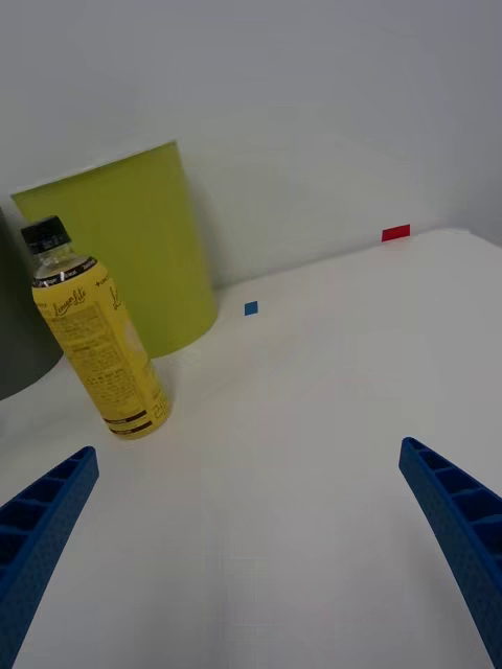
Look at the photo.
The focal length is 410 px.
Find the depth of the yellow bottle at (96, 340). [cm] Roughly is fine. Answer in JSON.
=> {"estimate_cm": 33}
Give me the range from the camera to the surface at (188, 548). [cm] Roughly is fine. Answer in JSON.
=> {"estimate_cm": 27}
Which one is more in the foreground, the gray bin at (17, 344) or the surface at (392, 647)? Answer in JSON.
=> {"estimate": "surface at (392, 647)"}
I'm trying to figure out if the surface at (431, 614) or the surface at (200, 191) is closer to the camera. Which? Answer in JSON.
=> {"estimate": "surface at (431, 614)"}
